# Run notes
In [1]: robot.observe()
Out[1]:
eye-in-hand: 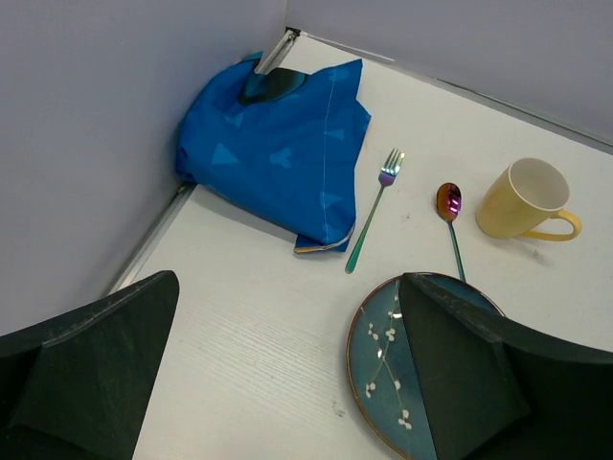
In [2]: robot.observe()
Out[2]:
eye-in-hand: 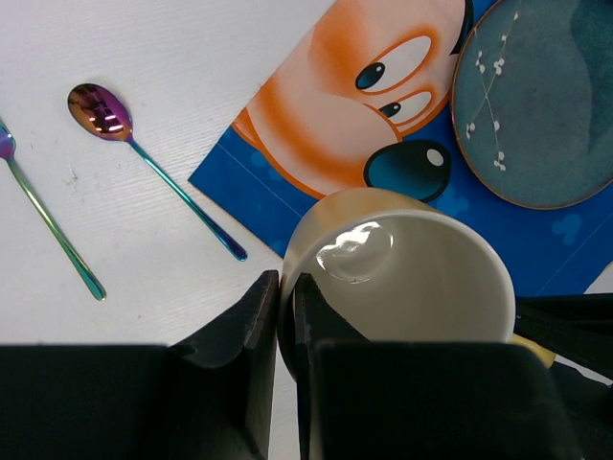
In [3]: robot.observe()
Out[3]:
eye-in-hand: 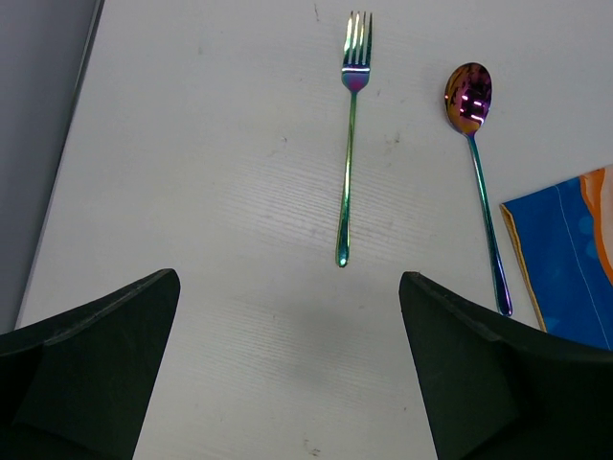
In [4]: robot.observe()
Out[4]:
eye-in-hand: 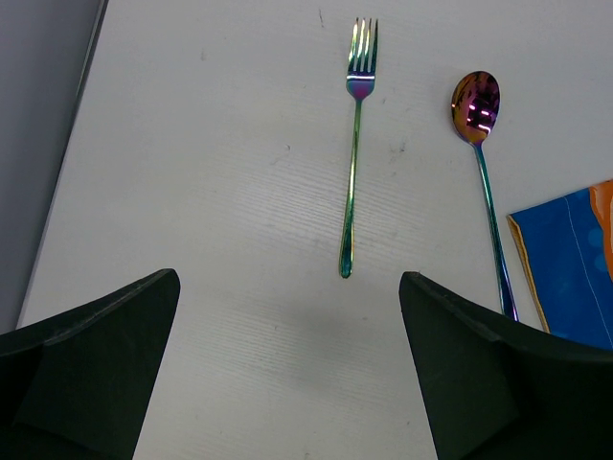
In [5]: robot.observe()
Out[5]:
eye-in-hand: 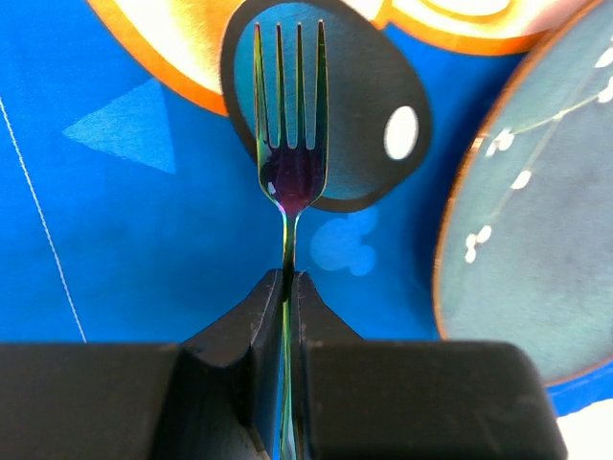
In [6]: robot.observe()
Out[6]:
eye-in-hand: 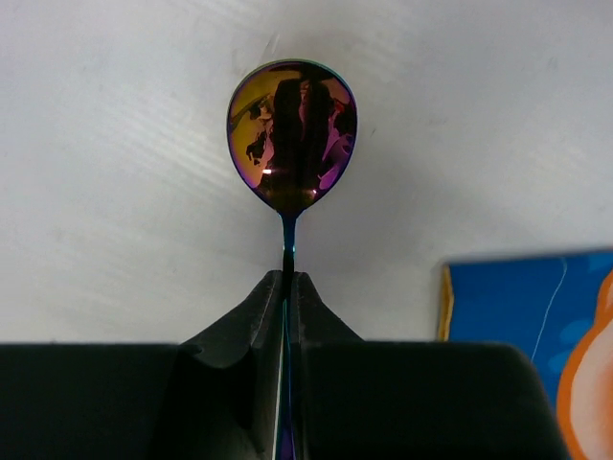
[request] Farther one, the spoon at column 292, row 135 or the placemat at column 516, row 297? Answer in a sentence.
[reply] The placemat is more distant.
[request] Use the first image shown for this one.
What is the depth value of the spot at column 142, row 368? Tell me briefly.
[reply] 11.6 cm.
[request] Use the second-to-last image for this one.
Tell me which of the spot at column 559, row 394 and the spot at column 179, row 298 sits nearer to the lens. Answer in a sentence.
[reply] The spot at column 179, row 298 is closest.
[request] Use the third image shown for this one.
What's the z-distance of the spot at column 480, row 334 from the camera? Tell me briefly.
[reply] Somewhere near 8.4 cm.
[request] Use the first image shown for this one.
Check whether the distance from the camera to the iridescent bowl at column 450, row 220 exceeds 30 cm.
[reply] yep
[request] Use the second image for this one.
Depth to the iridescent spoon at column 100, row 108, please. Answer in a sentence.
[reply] The depth is 31.1 cm.
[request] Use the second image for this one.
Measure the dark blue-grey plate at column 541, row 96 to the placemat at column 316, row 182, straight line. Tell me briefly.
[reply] Roughly 24.3 cm in a straight line.
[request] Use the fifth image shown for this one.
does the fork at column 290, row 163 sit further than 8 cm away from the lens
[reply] yep
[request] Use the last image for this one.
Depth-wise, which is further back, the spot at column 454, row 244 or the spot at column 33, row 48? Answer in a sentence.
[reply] I'd go with the spot at column 454, row 244.
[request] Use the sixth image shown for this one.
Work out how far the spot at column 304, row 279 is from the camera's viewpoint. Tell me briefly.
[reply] Close to 13.0 cm.
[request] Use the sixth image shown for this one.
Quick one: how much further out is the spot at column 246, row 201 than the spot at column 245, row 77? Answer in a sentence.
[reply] The spot at column 246, row 201 is 3.0 cm farther back.
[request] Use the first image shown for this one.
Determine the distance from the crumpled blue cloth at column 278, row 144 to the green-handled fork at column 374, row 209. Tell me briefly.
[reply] Around 16.3 cm, point to point.
